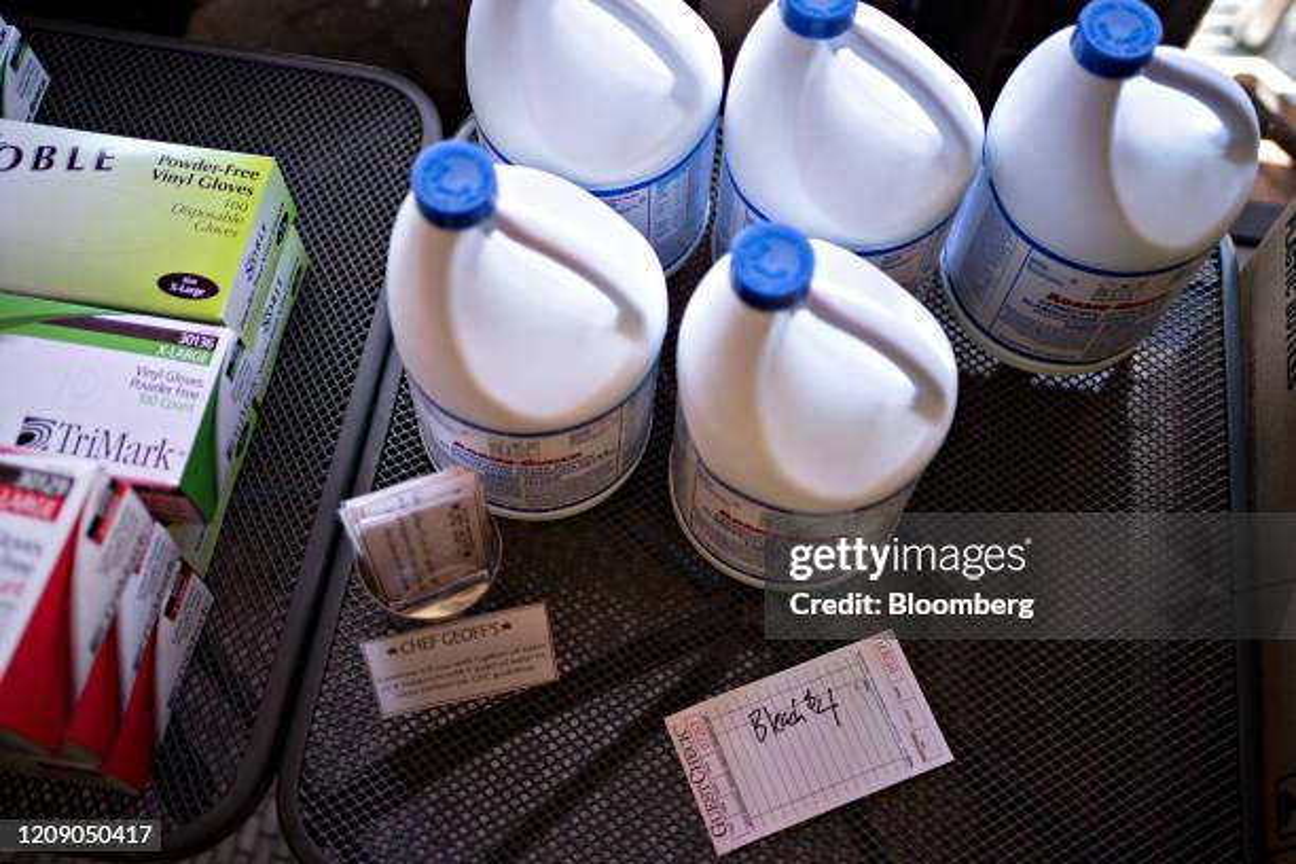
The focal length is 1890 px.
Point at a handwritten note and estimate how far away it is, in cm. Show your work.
Location: (805, 742)
Edge pixels: (689, 784), (922, 697)
Span in the image = √((922 − 689)² + (784 − 697)²) = 249 px
Physical span ≈ 15.7 cm
Distance from the camera = focal length × physical span / span in the image = 1890 × 15.7 / 249 = 119.2 cm
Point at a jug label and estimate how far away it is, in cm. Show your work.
Location: (1049, 291)
Edge pixels: (945, 250), (1153, 329)
Span in the image = √((1153 − 945)² + (329 − 250)²) = 222 px
Physical span ≈ 14.0 cm
Distance from the camera = focal length × physical span / span in the image = 1890 × 14.0 / 222 = 119.2 cm
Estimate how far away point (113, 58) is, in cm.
140.3
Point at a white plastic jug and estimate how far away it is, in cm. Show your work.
Location: (524, 329)
Edge pixels: (460, 142), (583, 507)
Span in the image = √((583 − 460)² + (507 − 142)²) = 385 px
Physical span ≈ 21.6 cm
Distance from the camera = focal length × physical span / span in the image = 1890 × 21.6 / 385 = 106.0 cm
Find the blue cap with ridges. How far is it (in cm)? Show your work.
Location: (454, 185)
Edge pixels: (428, 149), (481, 221)
Span in the image = √((481 − 428)² + (221 − 149)²) = 89 px
Physical span ≈ 4.8 cm
Distance from the camera = focal length × physical span / span in the image = 1890 × 4.8 / 89 = 101.9 cm
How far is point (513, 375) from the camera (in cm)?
105.8
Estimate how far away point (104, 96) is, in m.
1.386
